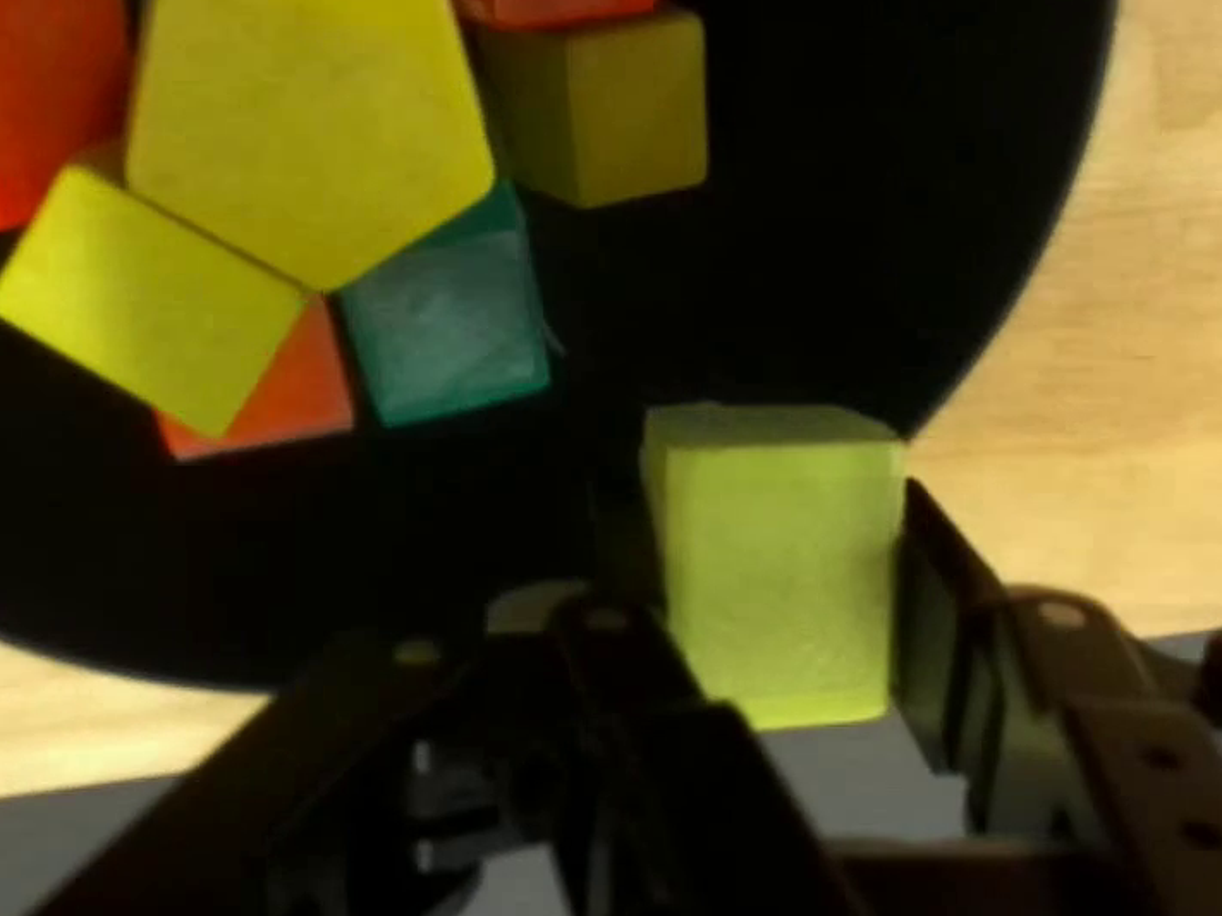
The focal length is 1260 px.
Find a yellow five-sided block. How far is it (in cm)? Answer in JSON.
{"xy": [313, 116], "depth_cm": 12.6}
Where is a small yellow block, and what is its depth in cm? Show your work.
Position in the image: (138, 299)
Endpoints: (29, 225), (262, 376)
Apparent span = √((262 - 29)² + (376 - 225)²) = 278 px
Real span ≈ 2.8 cm
Distance from the camera = focal length · real span / apparent span = 1260 · 2.8 / 278 = 12.7 cm
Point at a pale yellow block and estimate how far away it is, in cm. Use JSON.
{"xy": [777, 537], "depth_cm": 15.2}
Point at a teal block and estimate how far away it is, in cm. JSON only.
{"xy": [459, 323], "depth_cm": 17.6}
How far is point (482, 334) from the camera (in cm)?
17.8
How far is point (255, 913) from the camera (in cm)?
8.7
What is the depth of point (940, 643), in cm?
13.9
